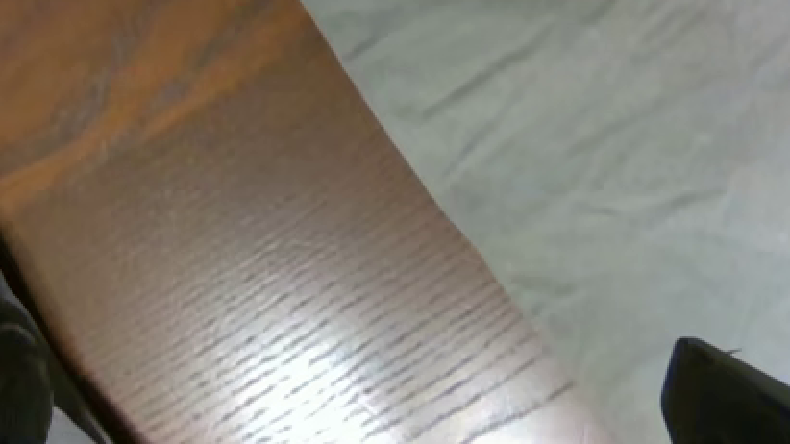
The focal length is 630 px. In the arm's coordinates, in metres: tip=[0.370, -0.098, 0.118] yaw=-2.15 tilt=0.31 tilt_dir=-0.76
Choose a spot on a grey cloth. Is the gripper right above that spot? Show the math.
Grey cloth: at (641, 10)
Spot straight below the gripper: (333, 220)
Gap right in the picture ~ 0.094 m
Gap up in the picture ~ 0.070 m
Picture right, in the arm's axes = (cos(yaw), sin(yaw)) = (cos(-2.15), sin(-2.15)) = (-0.547, -0.837)
Picture up, in the arm's axes = (-sin(yaw), cos(yaw)) = (0.837, -0.547)
Move = gap right * picture right + gap up * picture up = 0.094 * (-0.547, -0.837) + 0.070 * (0.837, -0.547) = (0.007, -0.117) m
Target = tip + move = (0.370, -0.098) + (0.007, -0.117) = (0.377, -0.215) m
Distance to move = sqrt(0.007**2 + (-0.117)**2) = 0.117 m
Lined up (within 0.02 m)? 0.117 >= 0.02, so no
